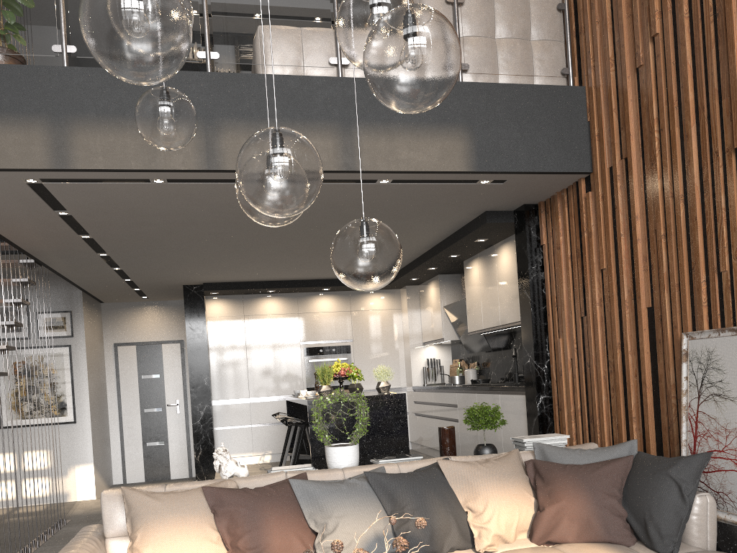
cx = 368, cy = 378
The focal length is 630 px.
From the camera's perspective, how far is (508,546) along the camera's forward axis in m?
3.32

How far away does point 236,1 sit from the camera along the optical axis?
3971 mm

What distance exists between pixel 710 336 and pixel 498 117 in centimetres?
201

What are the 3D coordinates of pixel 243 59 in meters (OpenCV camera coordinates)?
(-0.79, -2.02, 3.98)

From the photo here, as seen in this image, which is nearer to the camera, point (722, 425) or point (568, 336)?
point (722, 425)

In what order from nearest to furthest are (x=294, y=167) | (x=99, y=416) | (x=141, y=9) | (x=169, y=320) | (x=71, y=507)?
(x=141, y=9) < (x=294, y=167) < (x=71, y=507) < (x=99, y=416) < (x=169, y=320)

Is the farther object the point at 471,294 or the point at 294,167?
the point at 471,294

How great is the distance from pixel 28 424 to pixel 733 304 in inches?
302

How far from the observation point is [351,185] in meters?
4.34

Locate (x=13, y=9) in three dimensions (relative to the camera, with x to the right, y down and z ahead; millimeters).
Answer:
(-2083, -2165, 3694)

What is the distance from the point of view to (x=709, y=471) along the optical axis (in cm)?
338

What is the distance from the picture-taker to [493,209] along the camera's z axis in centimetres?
525

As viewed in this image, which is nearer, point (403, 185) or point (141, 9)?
point (141, 9)

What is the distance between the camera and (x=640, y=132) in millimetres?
3898

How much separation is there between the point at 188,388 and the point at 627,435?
681cm

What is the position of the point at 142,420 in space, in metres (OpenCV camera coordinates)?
(-3.32, 0.60, 9.24)

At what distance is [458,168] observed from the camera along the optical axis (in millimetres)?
4192

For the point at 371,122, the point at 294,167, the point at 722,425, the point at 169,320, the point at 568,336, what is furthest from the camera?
the point at 169,320

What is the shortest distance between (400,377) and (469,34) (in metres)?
5.24

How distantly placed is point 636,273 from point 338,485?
231 cm

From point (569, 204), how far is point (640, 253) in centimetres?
96

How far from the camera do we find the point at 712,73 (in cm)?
329

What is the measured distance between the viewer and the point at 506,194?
482 centimetres
